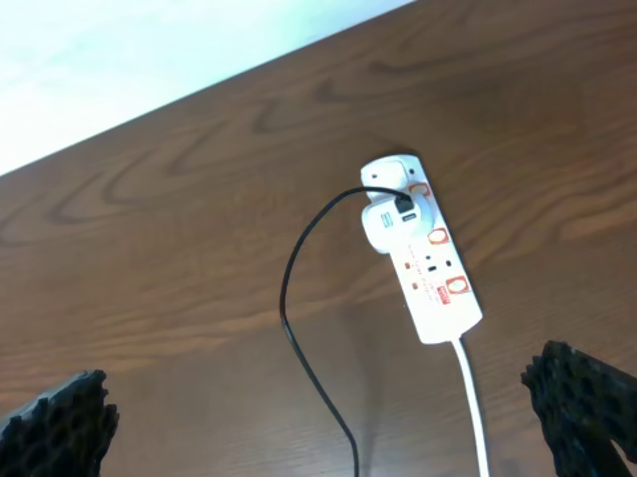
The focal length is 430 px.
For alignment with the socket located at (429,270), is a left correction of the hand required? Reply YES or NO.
NO

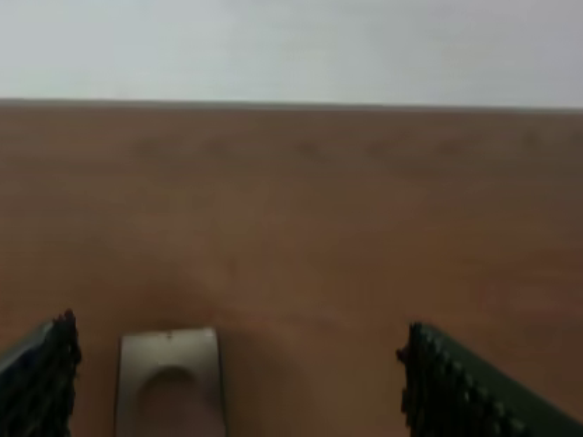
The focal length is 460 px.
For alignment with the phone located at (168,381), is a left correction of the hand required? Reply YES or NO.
YES

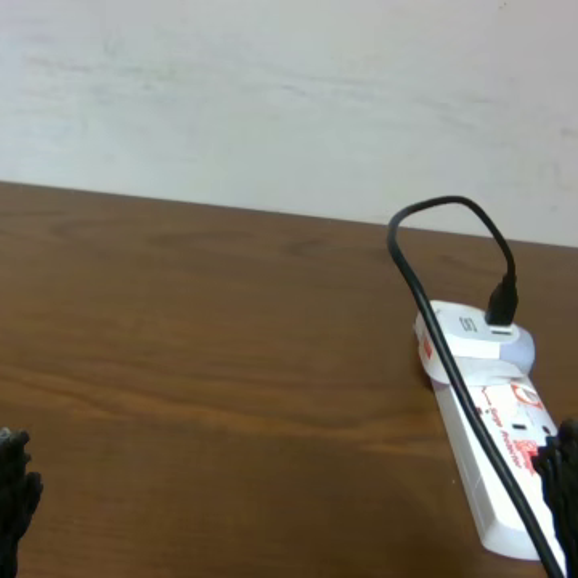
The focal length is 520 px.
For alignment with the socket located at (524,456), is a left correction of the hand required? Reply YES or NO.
NO

